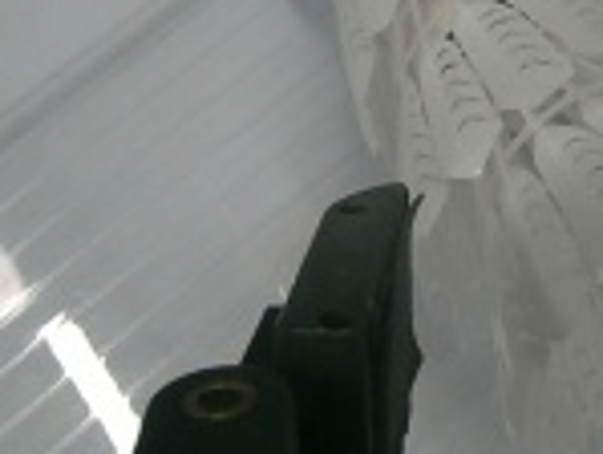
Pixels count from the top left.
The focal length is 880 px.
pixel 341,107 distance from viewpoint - 19.1 cm.
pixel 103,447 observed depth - 18.5 cm.
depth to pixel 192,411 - 7.3 cm.
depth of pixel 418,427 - 16.6 cm.
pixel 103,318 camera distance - 19.3 cm.
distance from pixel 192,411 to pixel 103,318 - 12.4 cm.
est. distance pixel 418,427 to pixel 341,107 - 7.0 cm.
